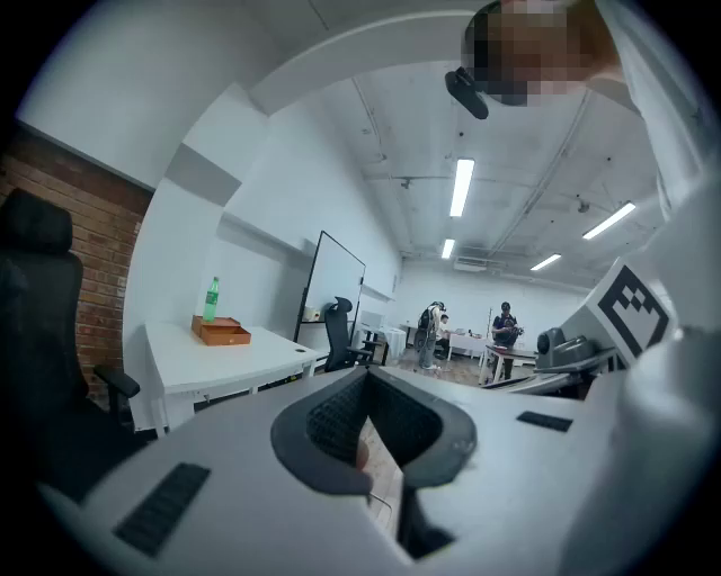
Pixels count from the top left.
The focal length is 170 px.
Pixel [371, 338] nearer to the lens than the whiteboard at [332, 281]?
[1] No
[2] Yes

[1] No

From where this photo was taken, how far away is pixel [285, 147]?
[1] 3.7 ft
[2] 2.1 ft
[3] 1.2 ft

[1] 3.7 ft

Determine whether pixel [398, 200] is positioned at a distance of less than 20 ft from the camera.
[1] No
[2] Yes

[2] Yes

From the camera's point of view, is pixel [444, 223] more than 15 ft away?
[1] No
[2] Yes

[1] No

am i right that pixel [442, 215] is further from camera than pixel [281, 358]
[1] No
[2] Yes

[2] Yes

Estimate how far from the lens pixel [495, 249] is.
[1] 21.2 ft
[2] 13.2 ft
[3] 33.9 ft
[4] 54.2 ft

[2] 13.2 ft

